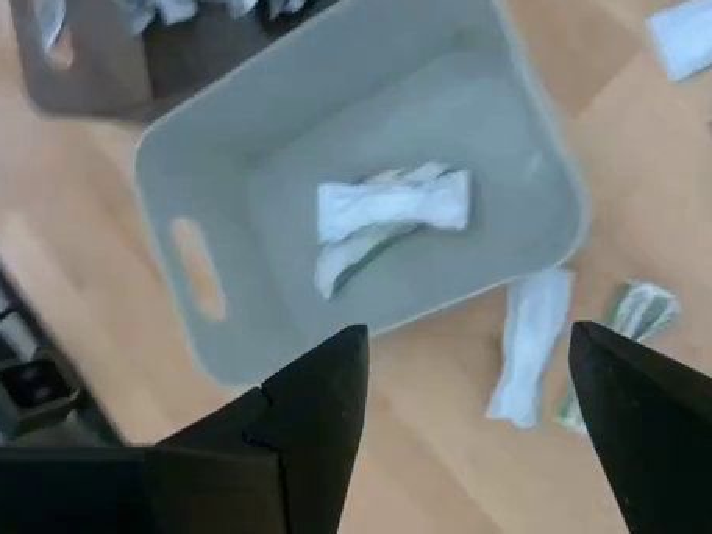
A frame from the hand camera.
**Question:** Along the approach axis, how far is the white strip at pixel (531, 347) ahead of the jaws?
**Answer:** 13.9 cm

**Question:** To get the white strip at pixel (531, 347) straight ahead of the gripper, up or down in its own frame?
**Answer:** Down

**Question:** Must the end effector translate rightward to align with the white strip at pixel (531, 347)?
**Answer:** Yep

